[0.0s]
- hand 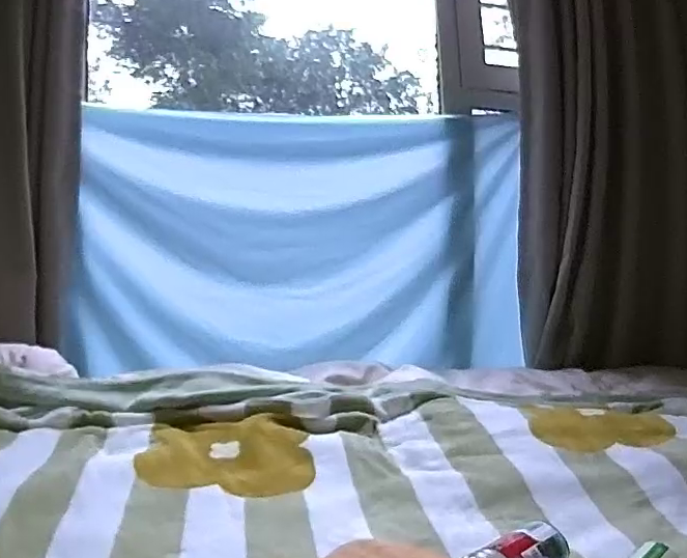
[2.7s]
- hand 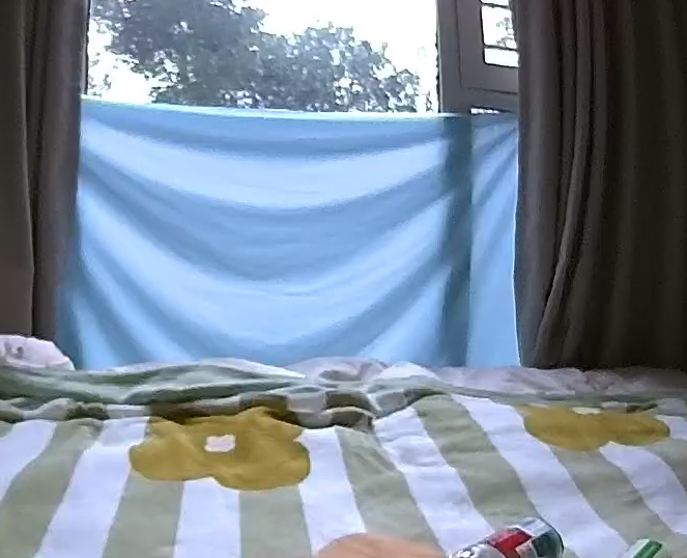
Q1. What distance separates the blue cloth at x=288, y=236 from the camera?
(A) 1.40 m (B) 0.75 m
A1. A

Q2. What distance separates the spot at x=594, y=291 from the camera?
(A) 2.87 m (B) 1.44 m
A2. B

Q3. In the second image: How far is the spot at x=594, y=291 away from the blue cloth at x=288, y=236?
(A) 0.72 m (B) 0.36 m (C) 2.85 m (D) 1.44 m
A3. A

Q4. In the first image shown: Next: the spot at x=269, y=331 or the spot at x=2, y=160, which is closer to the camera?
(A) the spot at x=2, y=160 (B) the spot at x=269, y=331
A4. A

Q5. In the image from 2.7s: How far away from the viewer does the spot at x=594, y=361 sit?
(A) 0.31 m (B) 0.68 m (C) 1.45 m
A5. C

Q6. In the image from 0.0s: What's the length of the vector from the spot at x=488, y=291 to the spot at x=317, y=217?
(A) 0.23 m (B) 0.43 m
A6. B

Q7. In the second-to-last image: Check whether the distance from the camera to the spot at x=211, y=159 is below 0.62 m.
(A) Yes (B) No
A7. B

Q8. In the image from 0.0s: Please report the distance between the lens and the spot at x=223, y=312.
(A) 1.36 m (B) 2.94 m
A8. A

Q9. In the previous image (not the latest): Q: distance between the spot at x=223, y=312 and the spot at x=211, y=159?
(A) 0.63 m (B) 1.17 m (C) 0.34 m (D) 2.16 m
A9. C

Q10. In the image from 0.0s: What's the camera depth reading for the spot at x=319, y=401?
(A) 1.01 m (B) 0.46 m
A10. A

